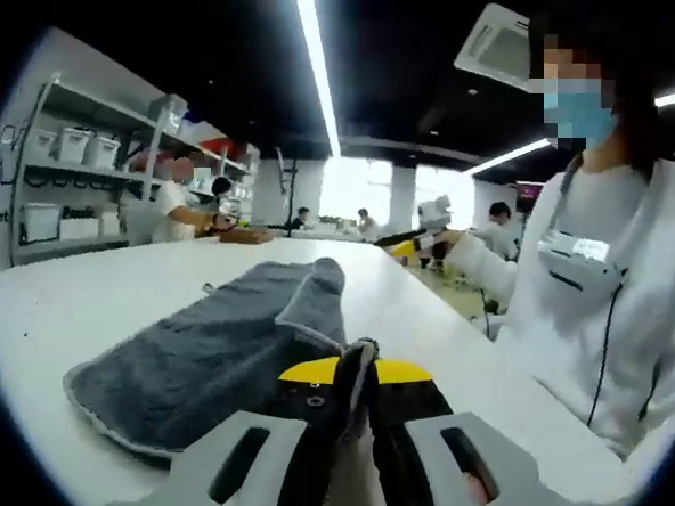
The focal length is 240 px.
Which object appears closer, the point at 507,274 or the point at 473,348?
the point at 473,348

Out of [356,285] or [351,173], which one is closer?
[356,285]

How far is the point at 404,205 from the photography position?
5252 mm

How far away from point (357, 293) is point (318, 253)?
472 mm

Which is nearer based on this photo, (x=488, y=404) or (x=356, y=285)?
(x=488, y=404)

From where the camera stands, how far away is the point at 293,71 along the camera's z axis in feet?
8.145

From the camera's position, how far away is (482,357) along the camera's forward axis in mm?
236

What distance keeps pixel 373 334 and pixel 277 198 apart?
4726 mm

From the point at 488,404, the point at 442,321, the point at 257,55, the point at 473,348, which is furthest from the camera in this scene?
the point at 257,55

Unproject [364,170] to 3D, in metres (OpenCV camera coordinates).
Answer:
(0.597, -1.889, 5.288)

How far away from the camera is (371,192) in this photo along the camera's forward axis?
532.8 centimetres

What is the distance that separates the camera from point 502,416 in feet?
0.425

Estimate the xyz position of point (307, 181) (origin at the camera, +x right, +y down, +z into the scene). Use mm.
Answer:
(-718, -1659, 5463)

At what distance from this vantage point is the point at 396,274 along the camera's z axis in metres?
0.723

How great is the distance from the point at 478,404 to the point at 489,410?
1.3 cm

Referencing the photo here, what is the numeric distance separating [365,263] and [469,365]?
623mm

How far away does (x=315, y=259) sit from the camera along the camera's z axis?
2.618 ft

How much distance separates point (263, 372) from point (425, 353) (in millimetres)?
178

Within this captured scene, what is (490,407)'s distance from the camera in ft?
0.473

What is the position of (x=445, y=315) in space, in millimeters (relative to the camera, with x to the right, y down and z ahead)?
(191, 111, 391)

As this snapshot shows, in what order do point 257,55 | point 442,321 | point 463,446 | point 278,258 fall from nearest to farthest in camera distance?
point 463,446, point 442,321, point 278,258, point 257,55

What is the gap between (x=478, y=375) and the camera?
7.78 inches

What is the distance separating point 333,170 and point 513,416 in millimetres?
5612
